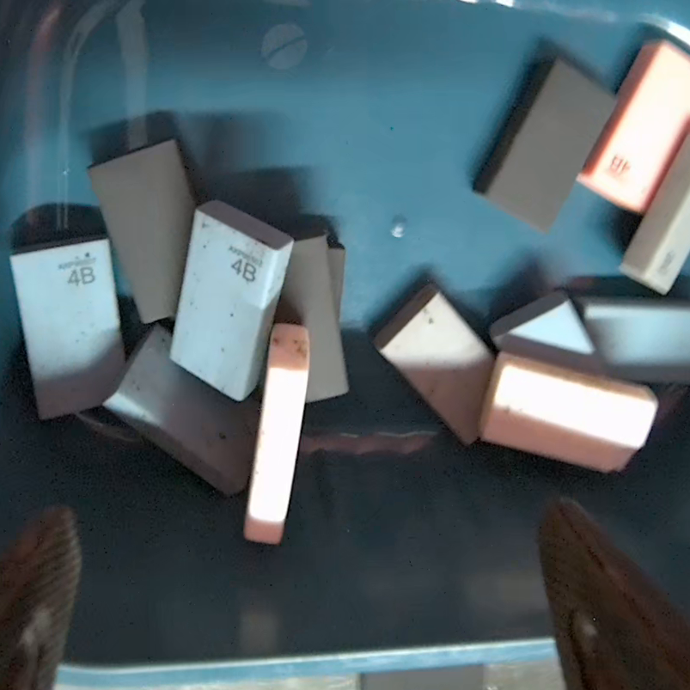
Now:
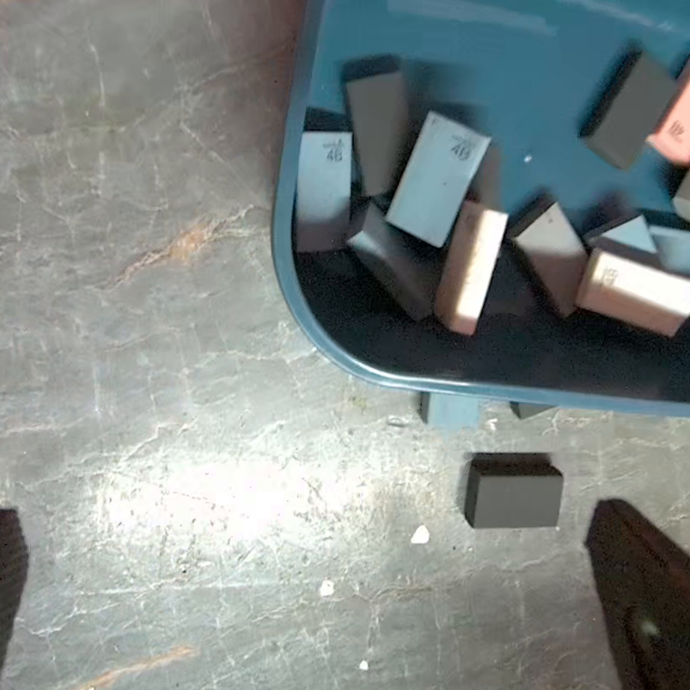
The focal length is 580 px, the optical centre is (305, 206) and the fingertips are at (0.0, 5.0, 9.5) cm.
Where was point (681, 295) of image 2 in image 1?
[629, 417]
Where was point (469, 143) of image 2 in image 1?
[253, 259]
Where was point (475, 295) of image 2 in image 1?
[272, 490]
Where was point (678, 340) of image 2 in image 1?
[628, 476]
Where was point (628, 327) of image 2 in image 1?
[552, 463]
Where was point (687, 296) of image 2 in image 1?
[639, 415]
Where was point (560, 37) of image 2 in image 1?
[429, 49]
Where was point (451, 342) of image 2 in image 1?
[258, 552]
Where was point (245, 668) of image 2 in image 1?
out of view
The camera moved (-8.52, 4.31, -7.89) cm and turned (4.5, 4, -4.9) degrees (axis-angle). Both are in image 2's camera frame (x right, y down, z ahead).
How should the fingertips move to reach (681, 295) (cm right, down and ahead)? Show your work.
Match in image 1: (629, 417)
Lens distortion: small
With the camera's turn undone = (629, 417) rotated by (-4.5, -4, 4.9) degrees = (567, 487)
Parallax in y = 487 - 295 = 192 px
Pixels from centre = 487 - 206 = 281 px
Depth = (focal length × move down - pixels from centre × move ahead) / parallax = (580 × 4.31 - 281 × (-7.89)) / 192 = (2499.8 - (-2217.09)) / 192 = 4716.89 / 192 = 24.6 cm
Right of the camera ≈ 16.0 cm
Down from the camera ≈ 3.5 cm
Offset = (right, down, depth) - fingertips = (16.0, 3.5, 24.6) - (0.0, 5.0, 9.5) = (16.0, -1.5, 15.1) cm
Between the fingers? no
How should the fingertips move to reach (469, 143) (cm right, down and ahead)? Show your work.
Match in image 1: (253, 259)
Lens distortion: small
With the camera's turn undone = (253, 259) rotated by (-4.5, -4, 4.9) degrees = (205, 300)
Parallax in x = 205 - 469 = -264 px
Pixels from centre = 205 - 305 = -100 px
Depth = (focal length × move right - pixels from centre × move ahead) / parallax = (580 × (-8.52) - (-100) × (-7.89)) / (-264) = (-4941.6 - 789) / (-264) = -5730.6 / (-264) = 21.7 cm
Right of the camera ≈ 6.1 cm
Down from the camera ≈ -2.2 cm
Offset = (right, down, depth) - fingertips = (6.1, -2.2, 21.7) - (0.0, 5.0, 9.5) = (6.1, -7.2, 12.2) cm
Between the fingers? no
